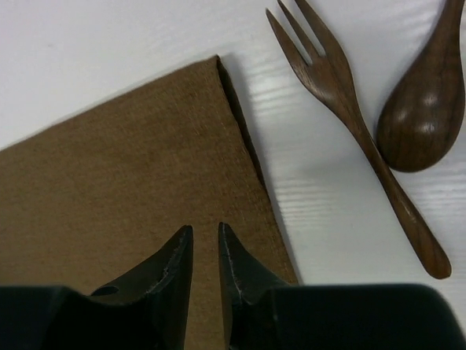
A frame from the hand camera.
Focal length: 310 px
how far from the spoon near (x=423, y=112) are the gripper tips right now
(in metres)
0.111 m.
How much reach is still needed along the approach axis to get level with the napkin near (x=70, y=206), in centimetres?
9.2 cm.
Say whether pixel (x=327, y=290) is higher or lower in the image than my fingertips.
Lower.
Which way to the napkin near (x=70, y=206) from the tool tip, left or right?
Left.
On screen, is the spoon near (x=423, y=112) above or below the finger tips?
Above.
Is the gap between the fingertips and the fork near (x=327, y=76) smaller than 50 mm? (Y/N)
N.
